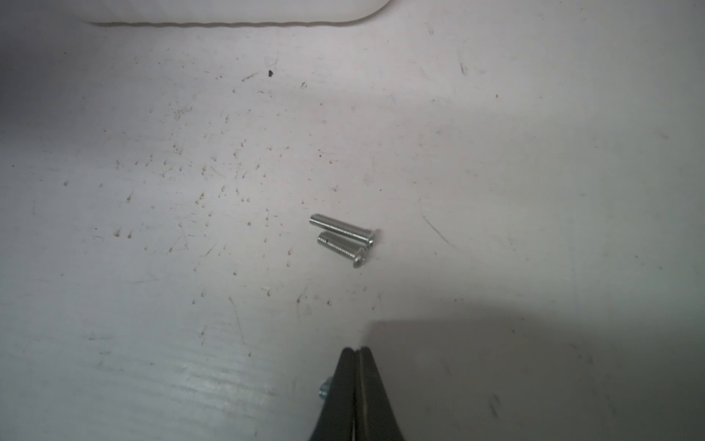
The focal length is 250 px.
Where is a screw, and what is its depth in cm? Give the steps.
Position in the image: (356, 233)
Edges: (309, 219), (374, 240)
Span in the image = √((374 − 309)² + (240 − 219)²) = 68 px
True span ≈ 3.2 cm
Distance = focal length × true span ÷ span in the image = 250 × 3.2 ÷ 68 = 11.8 cm
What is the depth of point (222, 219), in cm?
12.2
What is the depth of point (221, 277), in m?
0.115
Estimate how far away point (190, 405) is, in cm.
10.3
